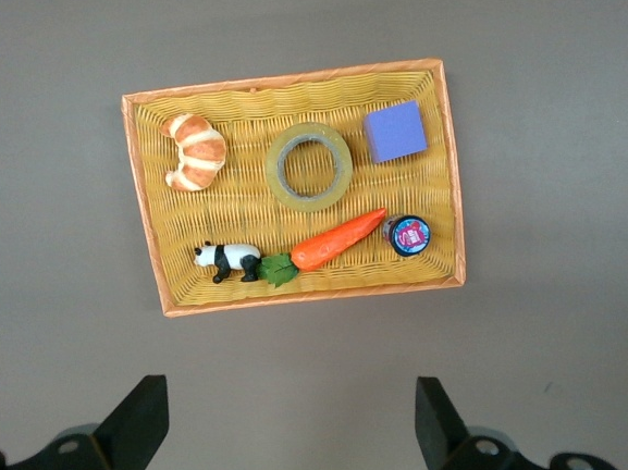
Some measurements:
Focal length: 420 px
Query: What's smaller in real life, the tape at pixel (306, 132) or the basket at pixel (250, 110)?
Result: the tape
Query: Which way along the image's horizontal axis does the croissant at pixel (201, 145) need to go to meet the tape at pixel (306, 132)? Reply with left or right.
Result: right
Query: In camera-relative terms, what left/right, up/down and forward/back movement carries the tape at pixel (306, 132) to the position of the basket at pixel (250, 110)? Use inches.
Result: left: 3 inches / up: 1 inch / forward: 1 inch
